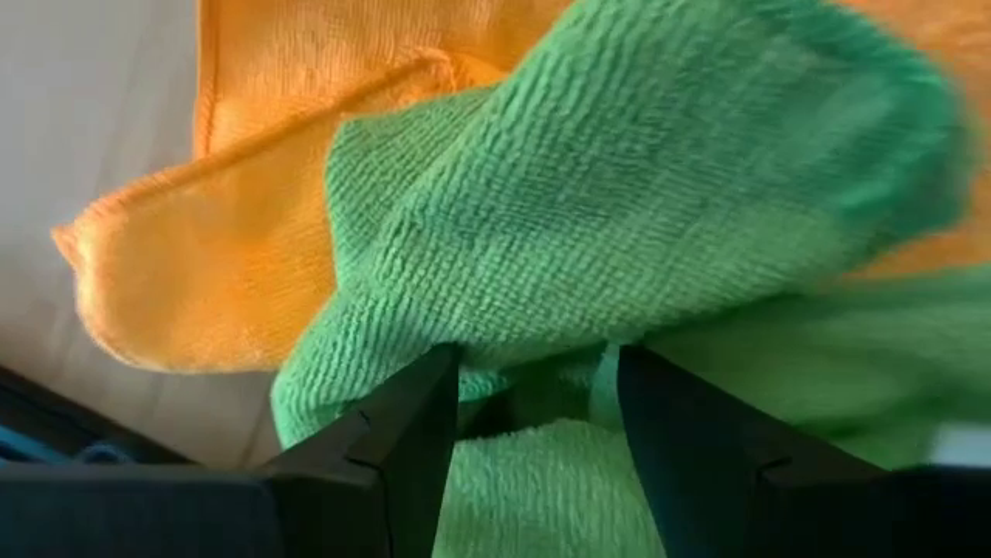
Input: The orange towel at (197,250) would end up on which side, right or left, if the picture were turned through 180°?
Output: right
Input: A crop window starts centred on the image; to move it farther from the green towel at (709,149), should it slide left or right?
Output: left
